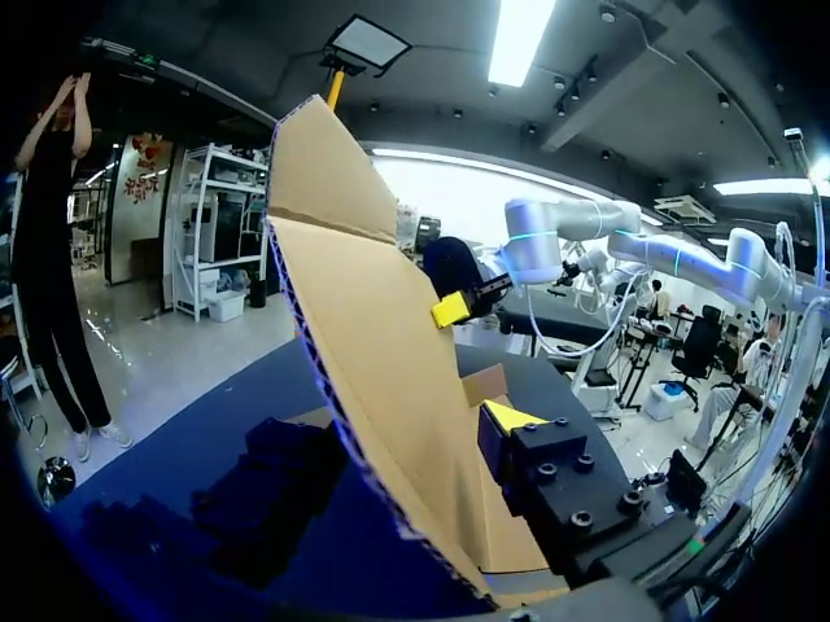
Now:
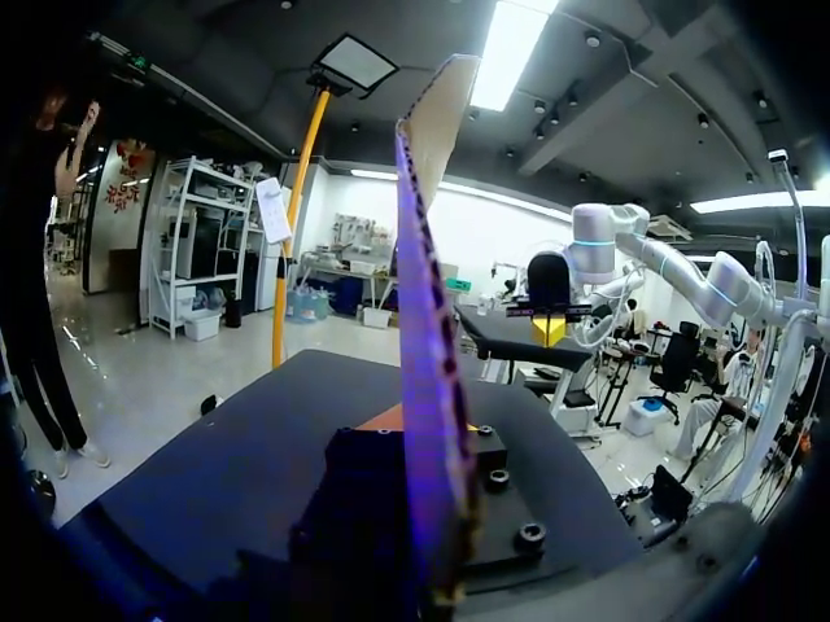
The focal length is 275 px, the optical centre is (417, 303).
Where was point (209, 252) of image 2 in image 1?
[232, 235]
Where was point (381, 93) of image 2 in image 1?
[397, 72]
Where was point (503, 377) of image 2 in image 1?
[527, 352]
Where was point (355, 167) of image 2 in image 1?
[376, 146]
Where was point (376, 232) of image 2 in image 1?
[400, 210]
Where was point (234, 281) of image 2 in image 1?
[257, 262]
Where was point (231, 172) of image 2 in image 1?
[251, 157]
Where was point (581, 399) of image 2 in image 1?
[602, 379]
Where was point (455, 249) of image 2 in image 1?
[479, 226]
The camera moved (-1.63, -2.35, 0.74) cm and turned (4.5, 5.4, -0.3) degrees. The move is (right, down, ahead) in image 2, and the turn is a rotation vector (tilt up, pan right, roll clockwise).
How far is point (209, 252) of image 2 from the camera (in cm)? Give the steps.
Match in image 1: (232, 235)
Lens distortion: too large to triangulate
Estimated depth ≈ 233.6 cm
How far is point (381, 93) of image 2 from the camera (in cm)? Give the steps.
Match in image 1: (397, 72)
Lens distortion: too large to triangulate
Estimated depth ≈ 300.4 cm
